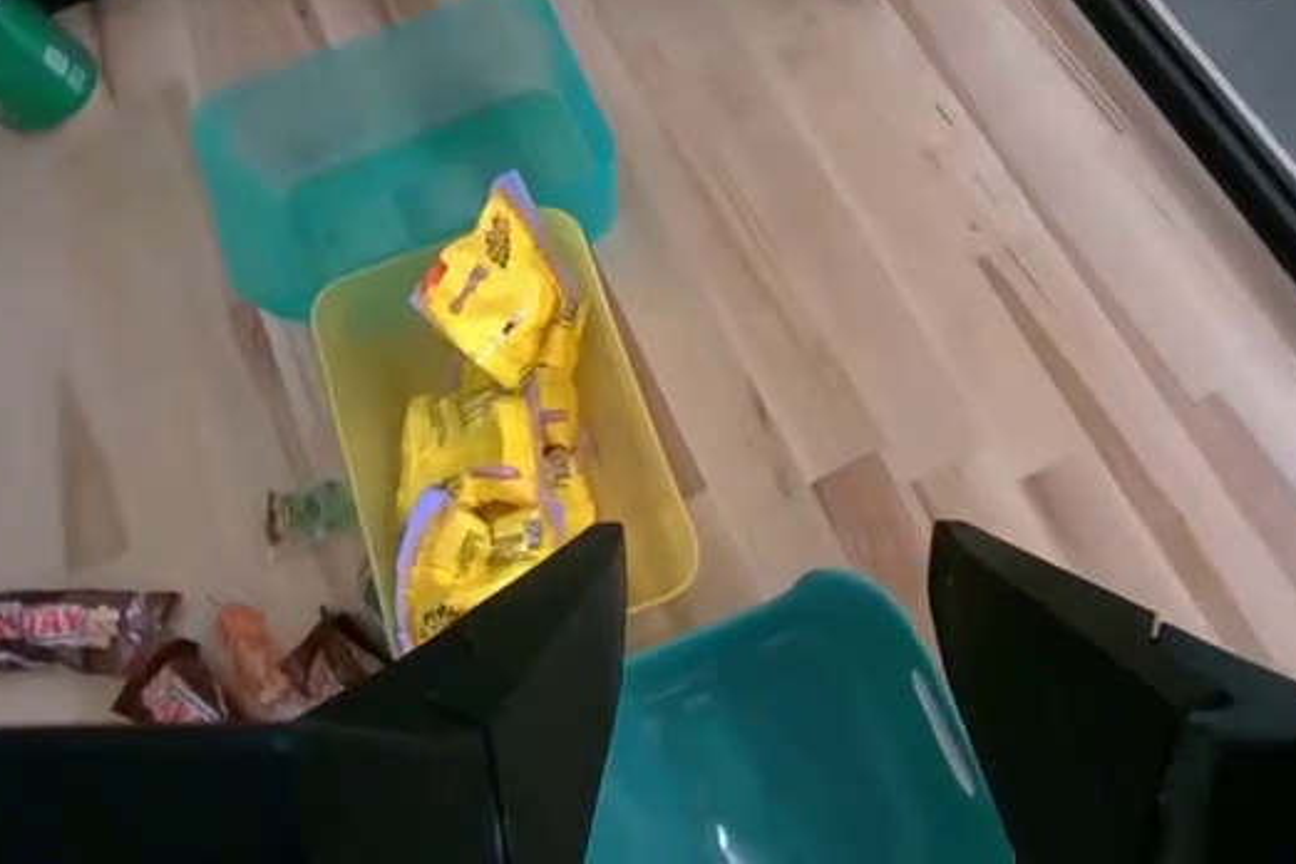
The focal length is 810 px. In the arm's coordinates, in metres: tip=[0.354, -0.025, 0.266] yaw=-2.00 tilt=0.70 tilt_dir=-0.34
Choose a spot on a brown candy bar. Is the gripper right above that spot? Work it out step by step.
Brown candy bar: at (21, 629)
Where the gripper would land: (780, 656)
Gap right in the picture ~ -0.341 m
Gap up in the picture ~ 0.008 m
Picture right, in the arm's axes = (cos(yaw), sin(yaw)) = (cos(-2.00), sin(-2.00)) = (-0.416, -0.909)
Picture up, in the arm's axes = (-sin(yaw), cos(yaw)) = (0.909, -0.416)
Move = gap right * picture right + gap up * picture up = -0.341 * (-0.416, -0.909) + 0.008 * (0.909, -0.416) = (0.149, 0.307) m
Goal = tip + move = (0.354, -0.025) + (0.149, 0.307) = (0.503, 0.282) m
Distance to move = sqrt(0.149**2 + 0.307**2) = 0.341 m
Lined up (within 0.02 m)? 0.341 >= 0.02, so no
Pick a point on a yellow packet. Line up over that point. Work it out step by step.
Yellow packet: at (485, 296)
Where the gripper would land: (780, 656)
Gap right in the picture ~ -0.125 m
Gap up in the picture ~ 0.146 m
Picture right, in the arm's axes = (cos(yaw), sin(yaw)) = (cos(-2.00), sin(-2.00)) = (-0.416, -0.909)
Picture up, in the arm's axes = (-sin(yaw), cos(yaw)) = (0.909, -0.416)
Move = gap right * picture right + gap up * picture up = -0.125 * (-0.416, -0.909) + 0.146 * (0.909, -0.416) = (0.185, 0.053) m
Goal = tip + move = (0.354, -0.025) + (0.185, 0.053) = (0.539, 0.028) m
Distance to move = sqrt(0.185**2 + 0.053**2) = 0.192 m
Lined up before the move (within 0.02 m)? 0.192 >= 0.02, so no
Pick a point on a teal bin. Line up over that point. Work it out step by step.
Teal bin: at (358, 142)
Where the gripper would land: (780, 656)
Gap right in the picture ~ -0.232 m
Gap up in the picture ~ 0.276 m
Picture right, in the arm's axes = (cos(yaw), sin(yaw)) = (cos(-2.00), sin(-2.00)) = (-0.416, -0.909)
Picture up, in the arm's axes = (-sin(yaw), cos(yaw)) = (0.909, -0.416)
Move = gap right * picture right + gap up * picture up = -0.232 * (-0.416, -0.909) + 0.276 * (0.909, -0.416) = (0.347, 0.096) m
Goal = tip + move = (0.354, -0.025) + (0.347, 0.096) = (0.701, 0.071) m
Distance to move = sqrt(0.347**2 + 0.096**2) = 0.360 m
Lined up before the move (within 0.02 m)? 0.360 >= 0.02, so no
